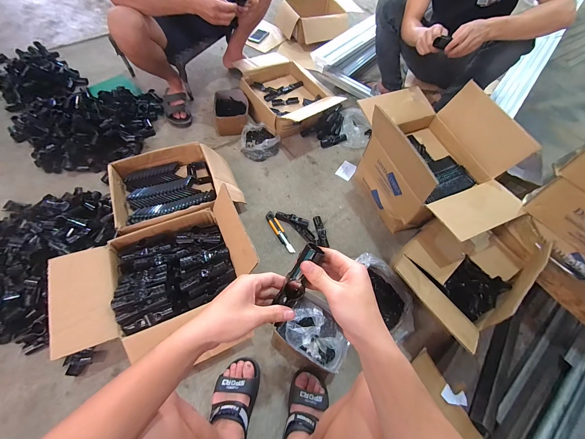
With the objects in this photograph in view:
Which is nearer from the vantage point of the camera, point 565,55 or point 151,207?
point 151,207

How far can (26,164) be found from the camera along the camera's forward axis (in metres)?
1.027

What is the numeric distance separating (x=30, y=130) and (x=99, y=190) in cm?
40.0

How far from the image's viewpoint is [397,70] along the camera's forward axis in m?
1.259

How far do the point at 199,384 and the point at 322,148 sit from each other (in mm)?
998

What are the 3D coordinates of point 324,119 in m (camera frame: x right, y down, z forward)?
(0.150, -0.468, 1.211)

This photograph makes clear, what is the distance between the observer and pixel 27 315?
0.726 metres

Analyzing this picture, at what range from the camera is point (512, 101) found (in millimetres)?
1115

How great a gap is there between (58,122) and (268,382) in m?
1.240

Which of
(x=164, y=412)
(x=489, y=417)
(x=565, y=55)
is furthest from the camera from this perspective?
(x=565, y=55)

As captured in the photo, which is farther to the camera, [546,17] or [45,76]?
[45,76]

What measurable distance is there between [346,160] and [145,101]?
39.10 inches

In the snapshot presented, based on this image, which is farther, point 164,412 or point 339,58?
point 339,58

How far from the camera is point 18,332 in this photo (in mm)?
713

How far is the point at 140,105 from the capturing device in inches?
47.29

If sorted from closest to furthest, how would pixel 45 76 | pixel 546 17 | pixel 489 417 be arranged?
pixel 489 417
pixel 546 17
pixel 45 76

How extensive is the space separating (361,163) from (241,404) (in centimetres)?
88.3

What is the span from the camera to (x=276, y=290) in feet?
1.313

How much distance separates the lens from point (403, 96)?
936 mm

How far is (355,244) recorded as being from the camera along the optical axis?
3.179 ft

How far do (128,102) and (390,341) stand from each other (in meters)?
1.453

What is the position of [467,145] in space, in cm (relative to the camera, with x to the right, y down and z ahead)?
(59.0, -24.9, 87.2)

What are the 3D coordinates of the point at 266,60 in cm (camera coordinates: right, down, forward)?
(-13.0, -79.3, 128.8)
